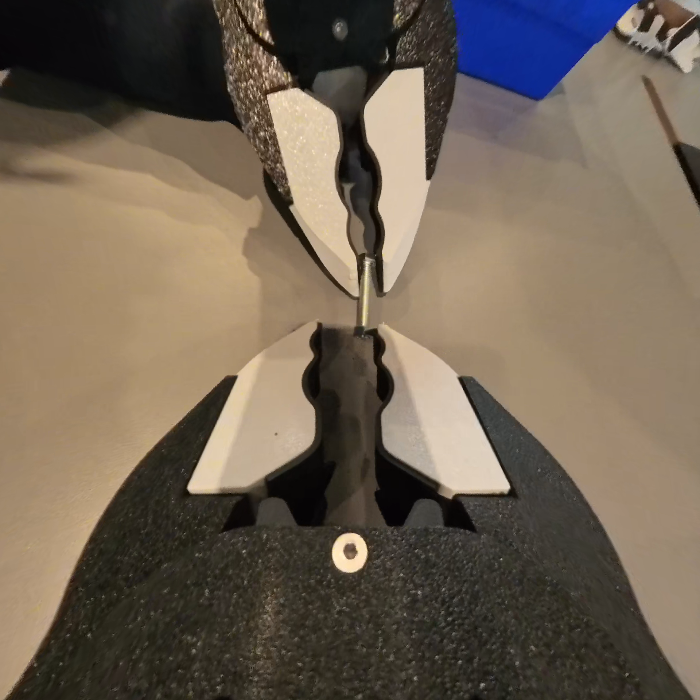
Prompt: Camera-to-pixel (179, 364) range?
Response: The depth is 13.6 cm.

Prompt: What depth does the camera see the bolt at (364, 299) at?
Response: It's roughly 15.1 cm from the lens.

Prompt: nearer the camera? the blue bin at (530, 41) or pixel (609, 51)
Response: The blue bin at (530, 41).

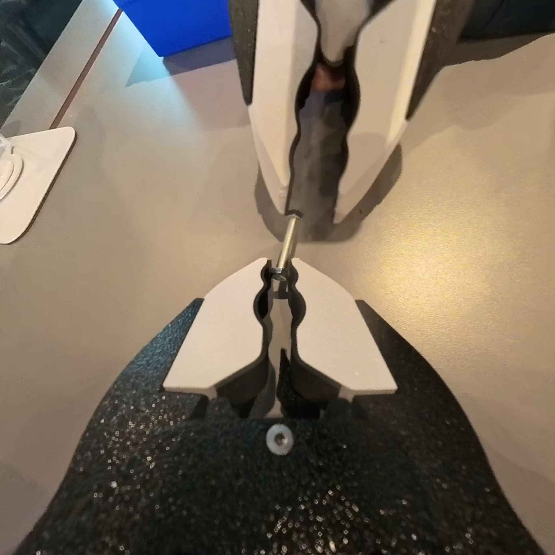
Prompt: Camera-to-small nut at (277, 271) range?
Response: The depth is 12.4 cm.

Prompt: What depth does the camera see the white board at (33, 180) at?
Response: It's roughly 29.4 cm from the lens.

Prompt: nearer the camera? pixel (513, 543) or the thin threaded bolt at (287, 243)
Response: Pixel (513, 543).

